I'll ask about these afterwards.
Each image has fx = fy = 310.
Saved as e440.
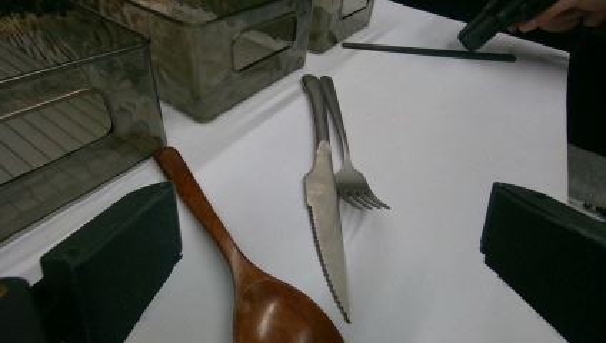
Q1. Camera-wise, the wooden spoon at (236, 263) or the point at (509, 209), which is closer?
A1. the point at (509, 209)

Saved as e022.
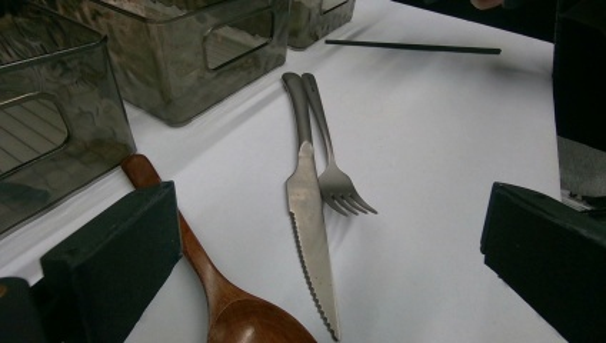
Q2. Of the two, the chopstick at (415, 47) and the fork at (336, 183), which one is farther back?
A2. the chopstick

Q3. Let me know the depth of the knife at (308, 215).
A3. 18.4 cm

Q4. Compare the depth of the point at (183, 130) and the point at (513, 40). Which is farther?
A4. the point at (513, 40)

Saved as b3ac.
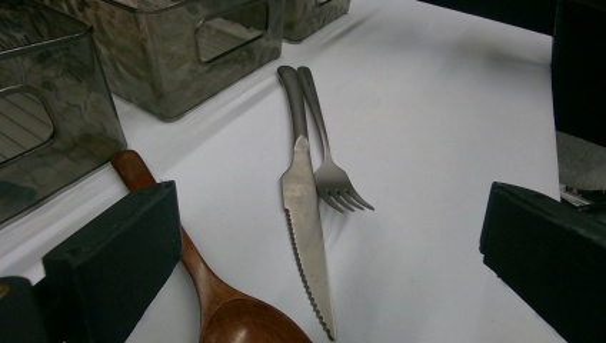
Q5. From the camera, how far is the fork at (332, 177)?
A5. 20.2 cm

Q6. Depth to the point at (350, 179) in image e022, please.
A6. 21.4 cm

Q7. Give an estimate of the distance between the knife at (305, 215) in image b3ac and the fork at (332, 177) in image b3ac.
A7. 3.6 cm

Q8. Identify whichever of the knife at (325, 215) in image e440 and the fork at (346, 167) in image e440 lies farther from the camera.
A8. the fork

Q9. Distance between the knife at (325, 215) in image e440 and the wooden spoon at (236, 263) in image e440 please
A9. 6.4 cm

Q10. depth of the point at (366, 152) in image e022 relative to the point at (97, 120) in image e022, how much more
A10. 6.6 cm

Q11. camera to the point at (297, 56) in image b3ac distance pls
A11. 32.1 cm

